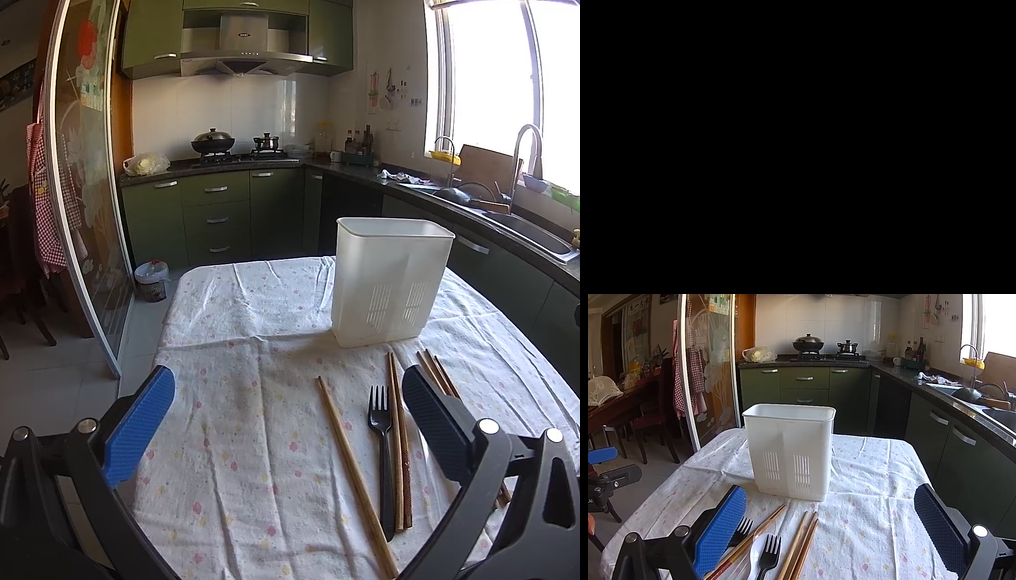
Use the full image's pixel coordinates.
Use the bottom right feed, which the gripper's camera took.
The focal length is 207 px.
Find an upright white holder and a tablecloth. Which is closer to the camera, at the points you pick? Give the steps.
Upright white holder: at (790, 451), depth ≈ 31.7 cm
Tablecloth: at (879, 546), depth ≈ 26.8 cm
Comparison: 26.8 < 31.7
Answer: tablecloth
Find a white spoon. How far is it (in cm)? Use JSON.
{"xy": [754, 572], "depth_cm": 21.6}
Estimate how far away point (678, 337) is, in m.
0.852
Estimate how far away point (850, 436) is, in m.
0.607
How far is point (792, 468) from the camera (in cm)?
33.1
